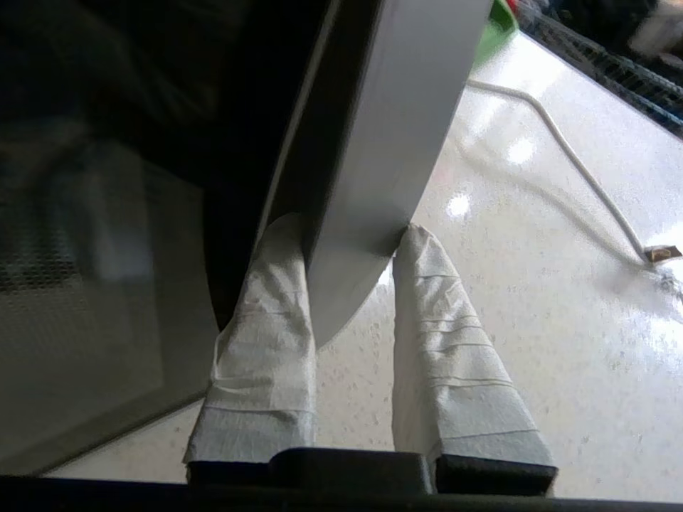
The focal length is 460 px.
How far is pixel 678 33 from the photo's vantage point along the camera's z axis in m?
0.905

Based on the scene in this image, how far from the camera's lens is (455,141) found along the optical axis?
1.546 feet

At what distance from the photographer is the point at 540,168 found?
0.488 metres

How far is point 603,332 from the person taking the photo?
15.31 inches

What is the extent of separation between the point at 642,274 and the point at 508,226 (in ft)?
0.443

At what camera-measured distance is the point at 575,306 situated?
39.6 cm

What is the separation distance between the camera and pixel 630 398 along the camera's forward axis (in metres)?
0.360

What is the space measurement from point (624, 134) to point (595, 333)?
31.7 centimetres

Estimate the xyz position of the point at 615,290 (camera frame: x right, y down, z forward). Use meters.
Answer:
(0.239, 0.030, 0.420)

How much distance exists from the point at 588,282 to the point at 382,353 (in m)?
0.217

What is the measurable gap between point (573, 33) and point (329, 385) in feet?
3.239

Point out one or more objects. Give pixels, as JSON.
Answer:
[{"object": "green tray", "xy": [497, 22]}, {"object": "white cable", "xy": [566, 148]}]

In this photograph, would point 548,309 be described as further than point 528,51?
No

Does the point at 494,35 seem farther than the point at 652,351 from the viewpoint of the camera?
Yes

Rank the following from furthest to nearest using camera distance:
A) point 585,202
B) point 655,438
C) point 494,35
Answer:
point 494,35, point 585,202, point 655,438

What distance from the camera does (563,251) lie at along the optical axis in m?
0.429

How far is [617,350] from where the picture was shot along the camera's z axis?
0.383m

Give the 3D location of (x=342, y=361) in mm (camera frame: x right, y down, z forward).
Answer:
(0, 68, 296)
